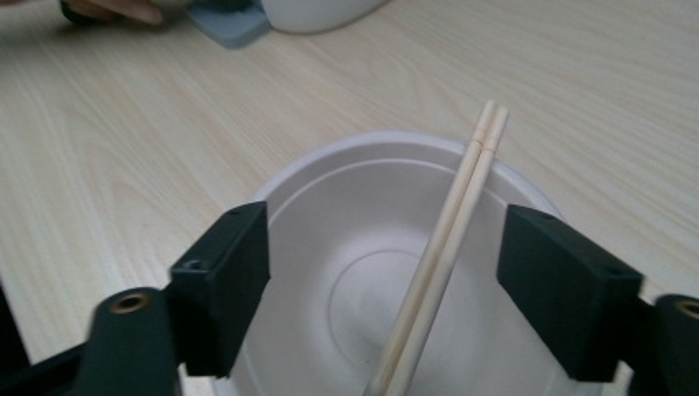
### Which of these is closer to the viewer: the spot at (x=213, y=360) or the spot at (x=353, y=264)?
Of the spot at (x=213, y=360) and the spot at (x=353, y=264), the shallower in depth is the spot at (x=213, y=360).

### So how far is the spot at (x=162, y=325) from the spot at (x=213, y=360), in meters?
A straight line from the spot at (x=162, y=325) to the spot at (x=213, y=360) would be 0.016 m long.

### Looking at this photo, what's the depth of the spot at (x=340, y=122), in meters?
Looking through the camera, the spot at (x=340, y=122) is about 0.219 m away.

